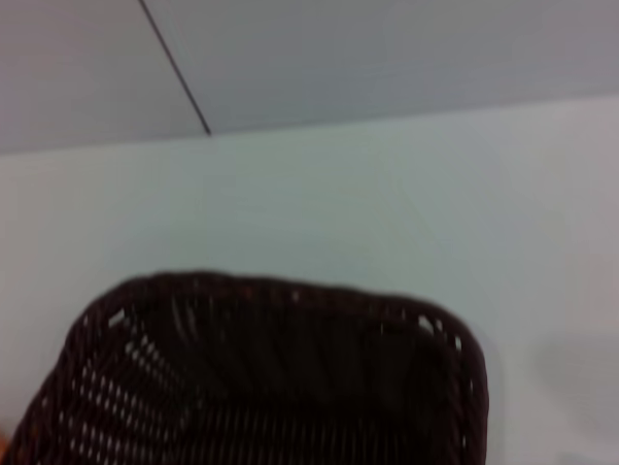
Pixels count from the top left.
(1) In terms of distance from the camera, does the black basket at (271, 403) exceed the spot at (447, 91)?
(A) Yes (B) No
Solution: B
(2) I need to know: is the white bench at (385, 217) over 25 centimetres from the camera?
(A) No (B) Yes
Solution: B
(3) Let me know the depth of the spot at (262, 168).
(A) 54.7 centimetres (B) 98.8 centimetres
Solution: A
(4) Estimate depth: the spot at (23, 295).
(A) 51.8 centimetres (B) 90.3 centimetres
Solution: A
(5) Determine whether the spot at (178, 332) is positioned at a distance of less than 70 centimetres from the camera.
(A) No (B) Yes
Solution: B
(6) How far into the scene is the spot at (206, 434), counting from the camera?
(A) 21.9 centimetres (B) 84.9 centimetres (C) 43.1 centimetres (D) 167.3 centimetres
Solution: C
